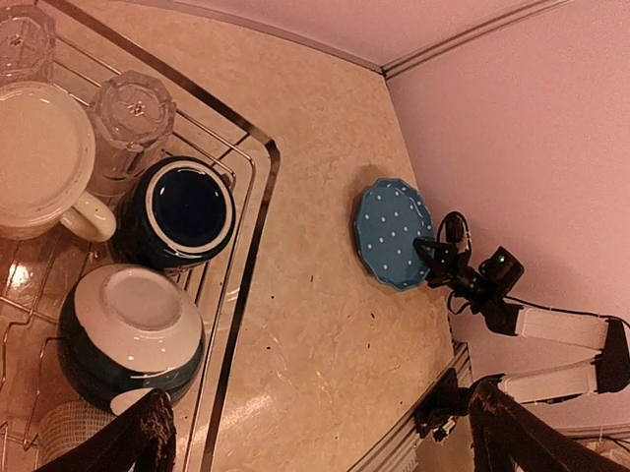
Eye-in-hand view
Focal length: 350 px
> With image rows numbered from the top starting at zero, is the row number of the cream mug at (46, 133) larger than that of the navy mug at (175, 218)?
No.
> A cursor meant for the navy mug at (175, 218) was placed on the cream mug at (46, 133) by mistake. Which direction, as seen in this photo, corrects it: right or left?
Right.
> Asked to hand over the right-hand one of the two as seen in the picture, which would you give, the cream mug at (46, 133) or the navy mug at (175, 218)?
The navy mug.
